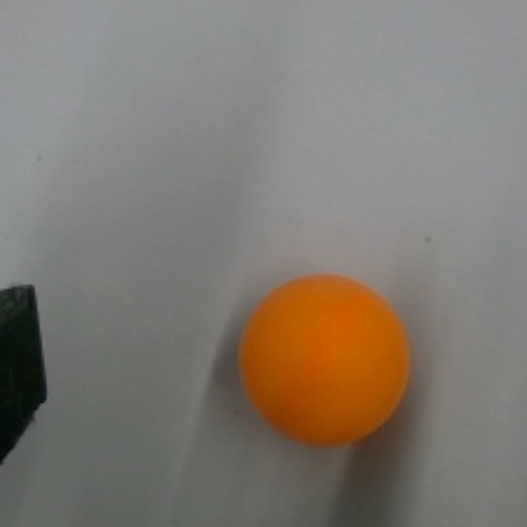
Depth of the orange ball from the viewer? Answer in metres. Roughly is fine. 0.11
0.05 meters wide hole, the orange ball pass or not yes
